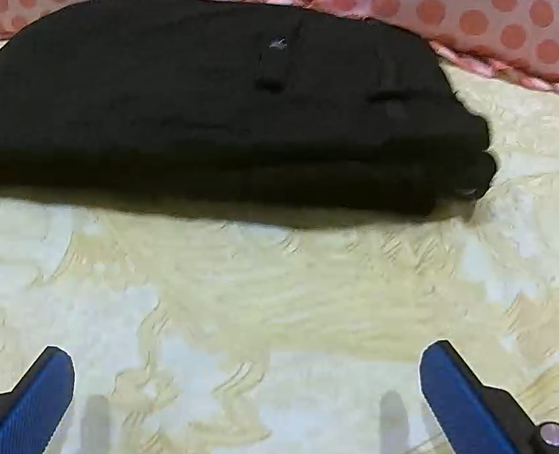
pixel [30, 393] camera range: 7.9cm
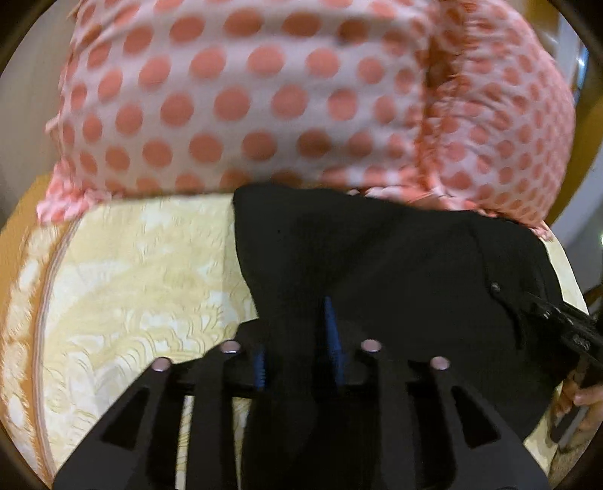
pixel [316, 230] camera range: 13.3cm
